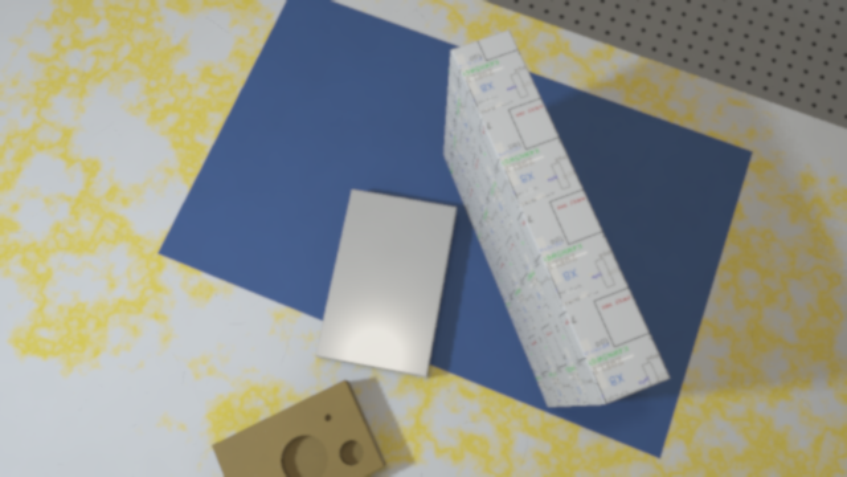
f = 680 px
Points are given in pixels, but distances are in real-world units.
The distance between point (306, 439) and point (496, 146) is 10 in.
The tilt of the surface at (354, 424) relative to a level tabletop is 0 degrees.
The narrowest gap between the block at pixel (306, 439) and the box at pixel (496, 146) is 5 in.
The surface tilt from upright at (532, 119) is 90 degrees.
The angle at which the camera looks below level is 76 degrees.
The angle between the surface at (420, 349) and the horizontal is 0 degrees.
